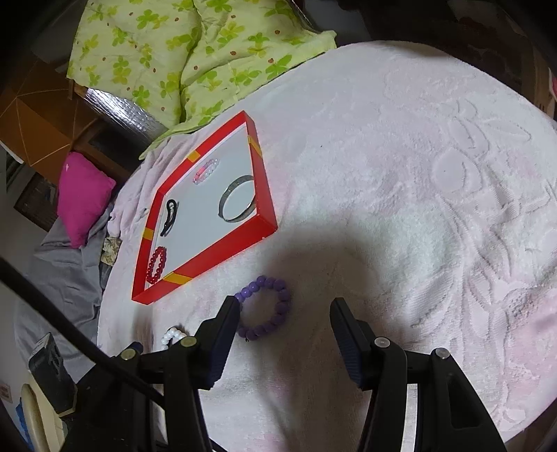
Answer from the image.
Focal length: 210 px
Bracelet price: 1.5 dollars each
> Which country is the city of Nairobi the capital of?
Nairobi is the capital of Kenya.
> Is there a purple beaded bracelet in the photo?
Yes, there is a purple beaded bracelet.
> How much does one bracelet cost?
1.5 dollars
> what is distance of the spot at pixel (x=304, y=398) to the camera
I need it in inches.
approximately 4.8 inches
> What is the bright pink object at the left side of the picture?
A pink pillow or cushion
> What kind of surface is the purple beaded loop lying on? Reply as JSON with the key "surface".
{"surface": "white quilted fabric"}
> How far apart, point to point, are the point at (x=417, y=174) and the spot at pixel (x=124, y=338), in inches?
approximately 20.2 inches
